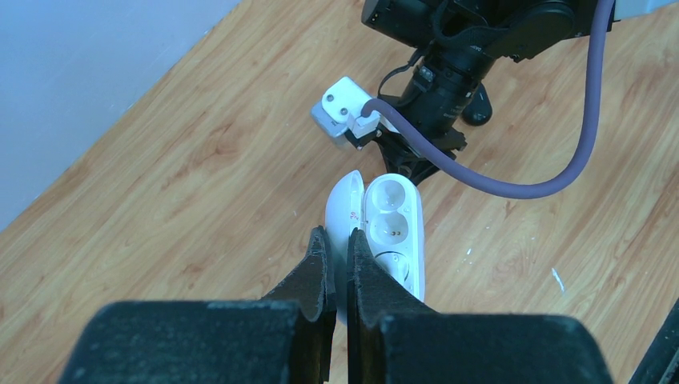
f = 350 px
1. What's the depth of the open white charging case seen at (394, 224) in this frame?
0.148 m
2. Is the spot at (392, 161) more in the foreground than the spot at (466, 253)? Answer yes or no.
Yes
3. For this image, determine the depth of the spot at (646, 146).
0.439 m
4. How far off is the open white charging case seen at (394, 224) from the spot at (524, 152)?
0.372 m
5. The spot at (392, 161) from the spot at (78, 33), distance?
0.384 m
